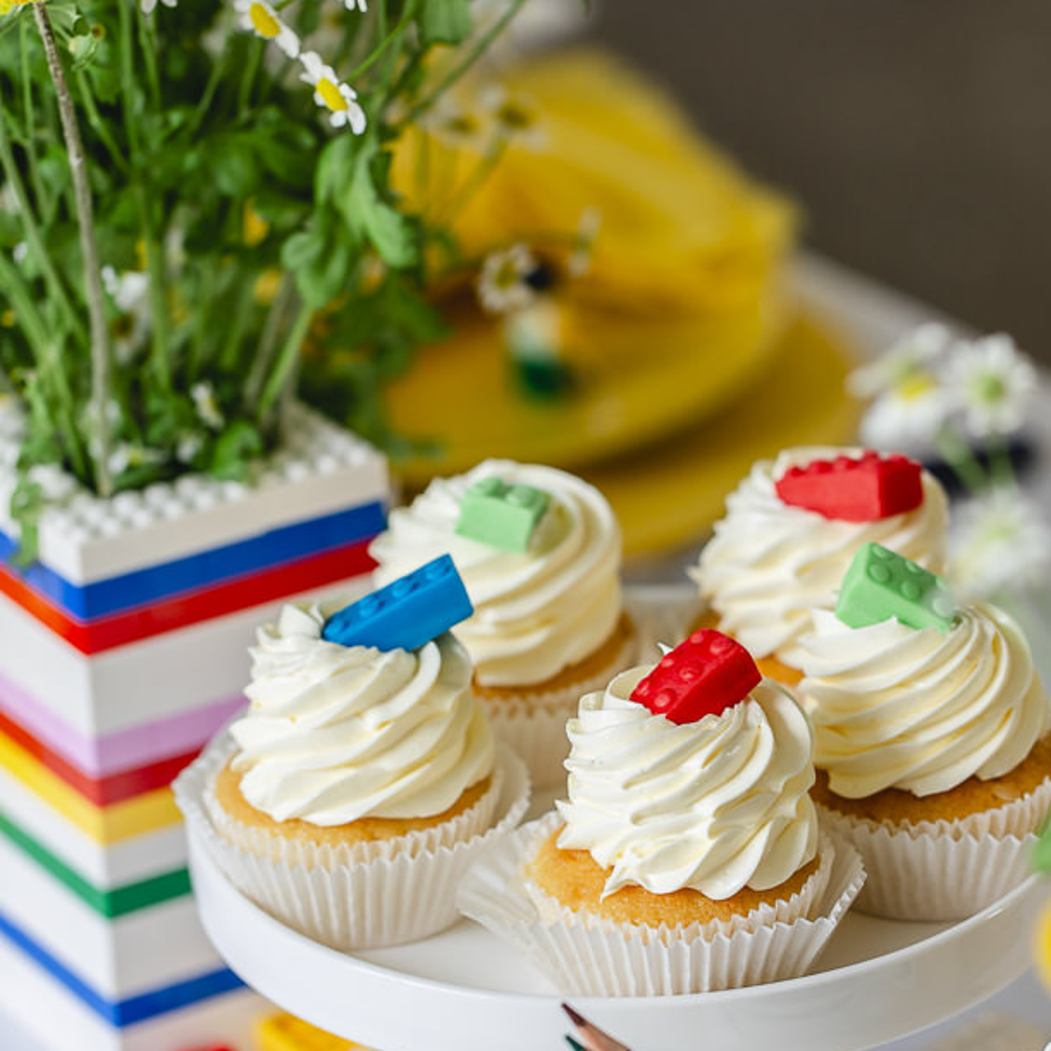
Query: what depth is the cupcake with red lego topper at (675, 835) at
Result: about 707mm
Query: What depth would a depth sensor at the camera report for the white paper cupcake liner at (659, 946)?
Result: about 708mm
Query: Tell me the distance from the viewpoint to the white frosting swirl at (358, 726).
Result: about 734mm
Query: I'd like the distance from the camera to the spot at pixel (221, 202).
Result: about 806mm
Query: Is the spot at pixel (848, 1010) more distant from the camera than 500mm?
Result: yep
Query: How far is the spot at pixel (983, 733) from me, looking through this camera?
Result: about 744mm
